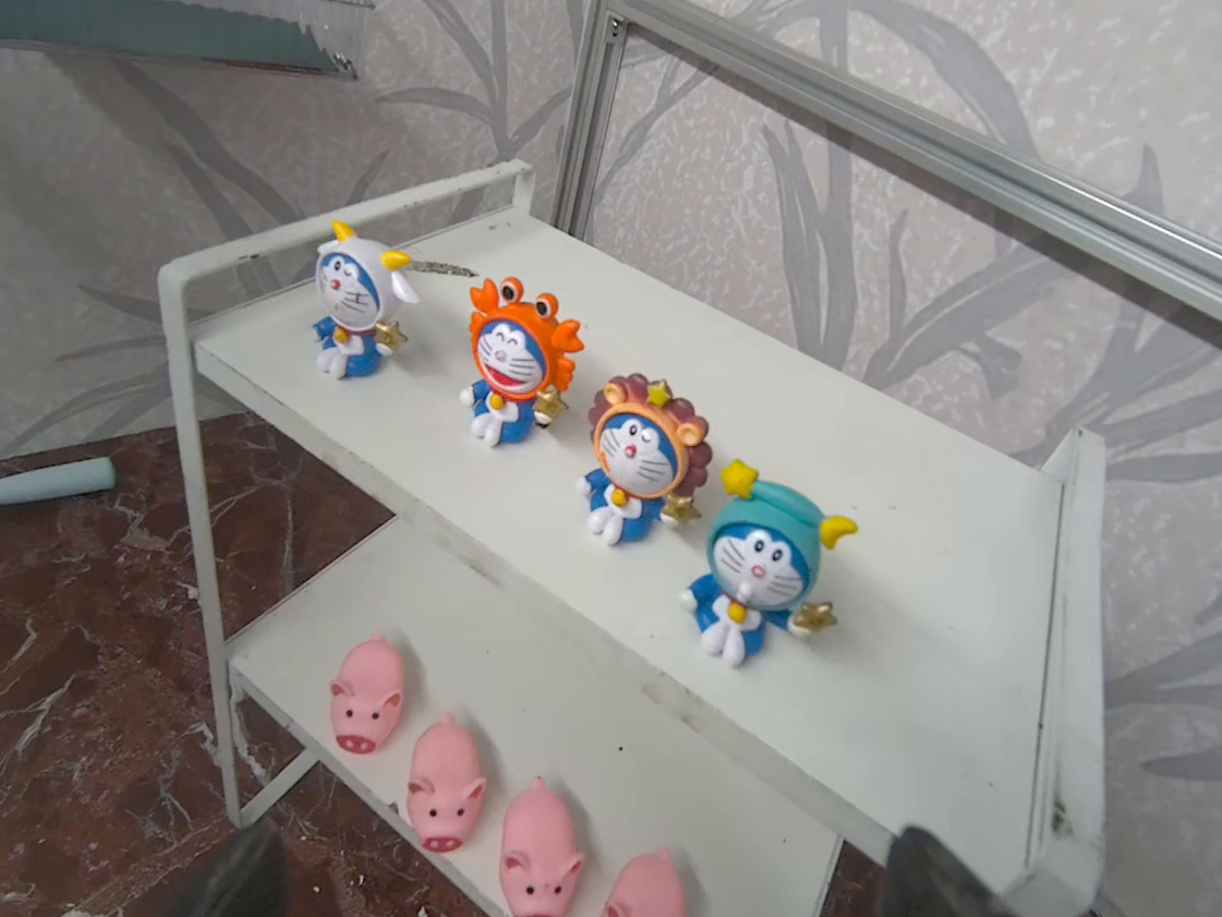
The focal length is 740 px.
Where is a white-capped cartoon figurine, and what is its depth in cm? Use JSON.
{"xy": [364, 285], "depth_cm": 23.7}
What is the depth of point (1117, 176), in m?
0.472
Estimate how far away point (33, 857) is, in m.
0.423
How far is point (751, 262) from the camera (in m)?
0.719
